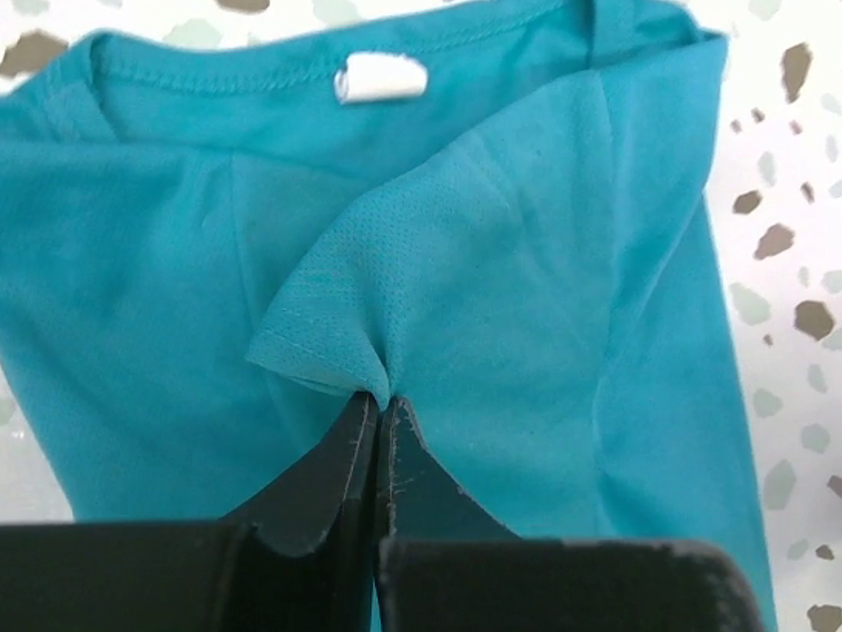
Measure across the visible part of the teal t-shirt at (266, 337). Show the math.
True span ≈ 24.3 cm
Edges: (1, 360), (722, 298)
Span in the image = √((722 - 1)² + (360 - 298)²) = 724 px
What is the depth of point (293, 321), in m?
0.167
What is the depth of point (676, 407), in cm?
22.5
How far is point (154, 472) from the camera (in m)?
0.176
